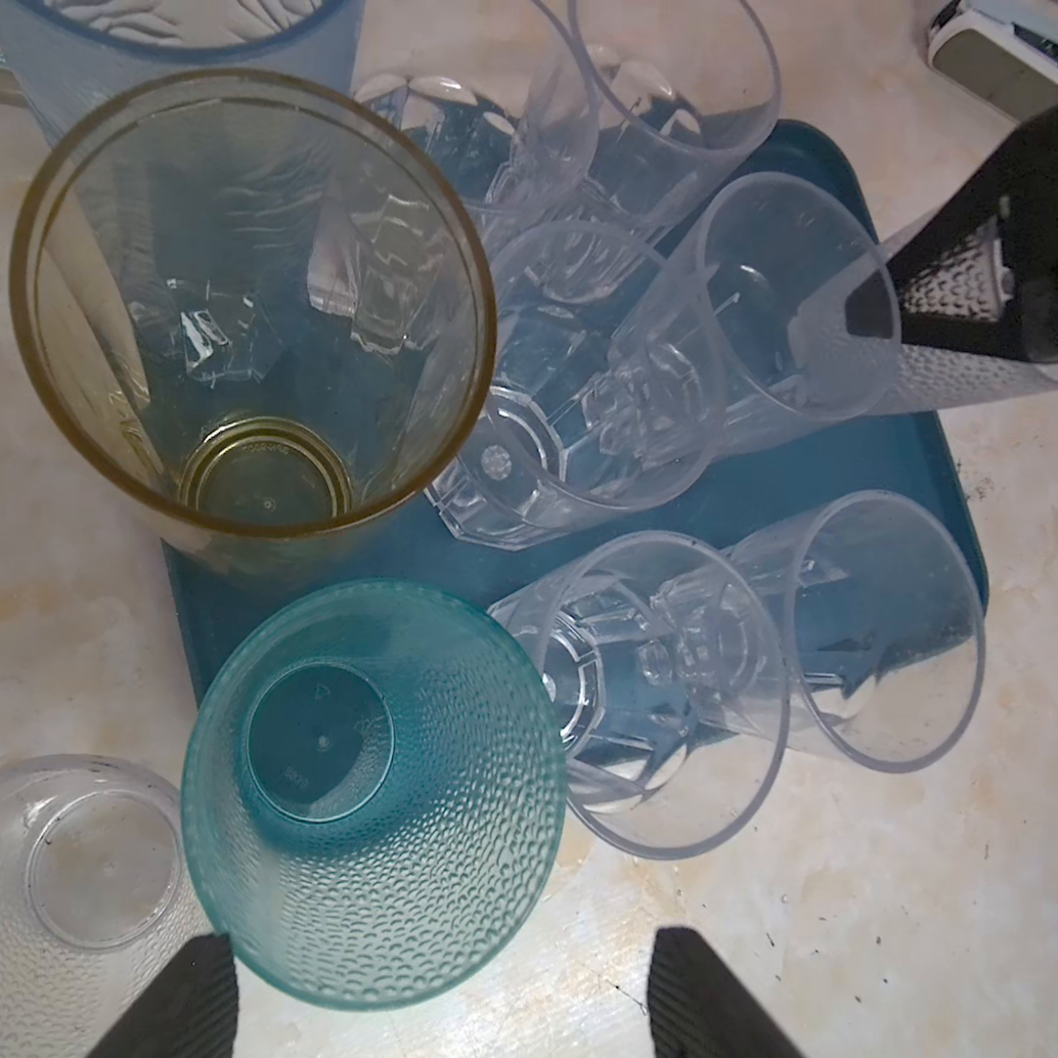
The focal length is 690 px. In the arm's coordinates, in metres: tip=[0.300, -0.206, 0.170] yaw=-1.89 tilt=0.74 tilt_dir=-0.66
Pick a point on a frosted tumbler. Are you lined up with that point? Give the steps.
Frosted tumbler: pixel (375, 752)
Where the gripper would land if lowered vertically: (306, 847)
Offset right in the picture ≈ 0.023 m
Offset up in the picture ≈ 0.029 m
Picture right, in the arm's axes = (cos(yaw), sin(yaw)) = (cos(-1.89), sin(-1.89)) = (-0.314, -0.949)
Picture up, in the arm's axes = (-sin(yaw), cos(yaw)) = (0.949, -0.314)
Move = offset right · picture right + offset up · picture up = 0.023 · (-0.314, -0.949) + 0.029 · (0.949, -0.314) = (0.020, -0.031) m
New position = tip + move = (0.300, -0.206) + (0.020, -0.031) = (0.320, -0.237) m
Length of the move = √(0.020² + (-0.031)²) = 0.037 m
Lined up (within 0.02 m)? 0.037 ≥ 0.02, so no
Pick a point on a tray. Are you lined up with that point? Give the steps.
Tray: pixel (872, 453)
Where the gripper would land if lowered vertically: (306, 847)
Offset right in the picture ≈ 0.283 m
Offset up in the picture ≈ 0.169 m
Picture right, in the arm's axes = (cos(yaw), sin(yaw)) = (cos(-1.89), sin(-1.89)) = (-0.314, -0.949)
Picture up, in the arm's axes = (-sin(yaw), cos(yaw)) = (0.949, -0.314)
Move = offset right · picture right + offset up · picture up = 0.283 · (-0.314, -0.949) + 0.169 · (0.949, -0.314) = (0.072, -0.322) m
New position = tip + move = (0.300, -0.206) + (0.072, -0.322) = (0.372, -0.528) m
Length of the move = √(0.072² + (-0.322)²) = 0.330 m
Lined up (within 0.02 m)? 0.330 ≥ 0.02, so no
